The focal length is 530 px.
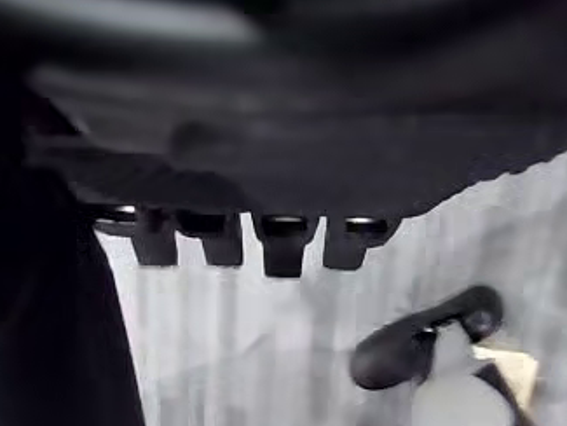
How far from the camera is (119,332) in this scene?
0.06 meters

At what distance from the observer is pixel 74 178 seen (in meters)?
0.06

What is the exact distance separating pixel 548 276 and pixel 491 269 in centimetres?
6.6

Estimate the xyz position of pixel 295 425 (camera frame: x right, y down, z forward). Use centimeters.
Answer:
(1.6, 28.8, 68.3)

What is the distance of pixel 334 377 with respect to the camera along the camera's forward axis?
663 millimetres

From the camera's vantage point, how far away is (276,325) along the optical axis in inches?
26.26

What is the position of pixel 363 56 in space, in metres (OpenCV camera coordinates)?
(0.007, -0.014, 0.052)

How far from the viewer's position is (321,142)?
60 mm

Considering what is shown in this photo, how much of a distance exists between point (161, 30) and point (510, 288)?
63.3cm

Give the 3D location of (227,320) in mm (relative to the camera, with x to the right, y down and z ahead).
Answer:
(-74, 141, 679)

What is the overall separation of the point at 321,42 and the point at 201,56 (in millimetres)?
11

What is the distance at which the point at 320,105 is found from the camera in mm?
55

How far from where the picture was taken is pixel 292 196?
7.2 cm

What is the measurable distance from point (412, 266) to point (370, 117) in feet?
1.94

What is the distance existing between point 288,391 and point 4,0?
68.2cm

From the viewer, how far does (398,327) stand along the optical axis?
0.61 metres

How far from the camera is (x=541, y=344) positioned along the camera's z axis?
0.61 metres

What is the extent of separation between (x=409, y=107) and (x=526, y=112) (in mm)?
13
